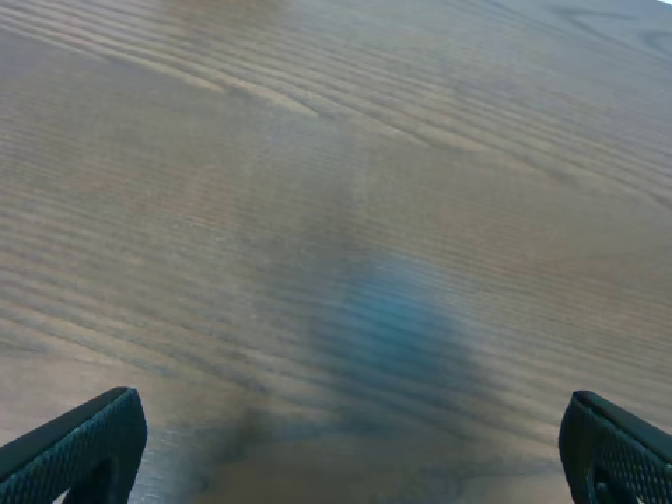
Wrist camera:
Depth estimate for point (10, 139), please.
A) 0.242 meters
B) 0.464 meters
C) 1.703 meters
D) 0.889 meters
A
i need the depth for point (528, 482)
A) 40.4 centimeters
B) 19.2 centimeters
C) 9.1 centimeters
B
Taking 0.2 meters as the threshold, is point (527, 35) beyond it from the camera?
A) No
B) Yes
B
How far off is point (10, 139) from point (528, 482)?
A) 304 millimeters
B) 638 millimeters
A
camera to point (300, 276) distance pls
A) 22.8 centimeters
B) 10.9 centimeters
A
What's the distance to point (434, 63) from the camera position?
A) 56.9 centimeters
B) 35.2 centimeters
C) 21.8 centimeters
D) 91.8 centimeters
B
